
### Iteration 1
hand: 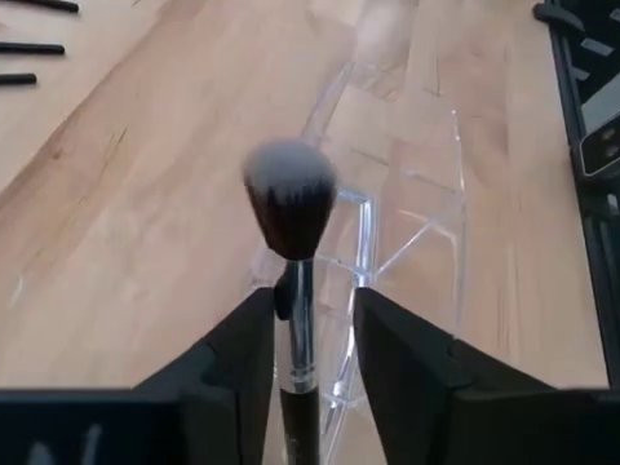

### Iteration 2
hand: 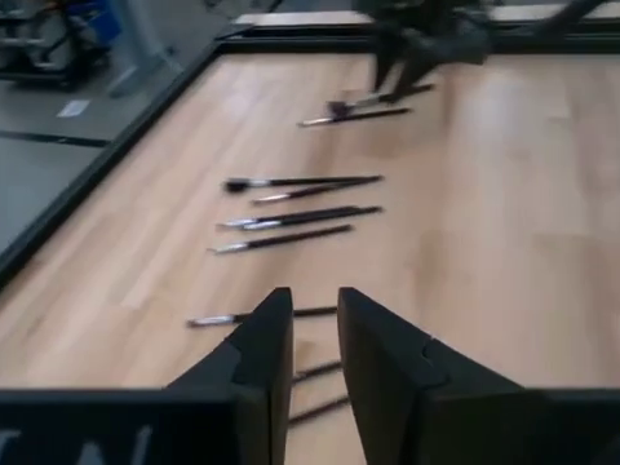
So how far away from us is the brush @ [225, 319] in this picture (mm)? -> around 352 millimetres
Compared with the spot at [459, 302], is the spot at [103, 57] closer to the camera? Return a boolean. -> false
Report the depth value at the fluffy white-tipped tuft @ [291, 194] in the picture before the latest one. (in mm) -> around 89 millimetres
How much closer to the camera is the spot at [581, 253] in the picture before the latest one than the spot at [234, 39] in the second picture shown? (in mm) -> 449 millimetres
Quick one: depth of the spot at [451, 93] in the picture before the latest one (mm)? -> around 356 millimetres
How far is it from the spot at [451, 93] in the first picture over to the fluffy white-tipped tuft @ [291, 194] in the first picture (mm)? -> around 312 millimetres
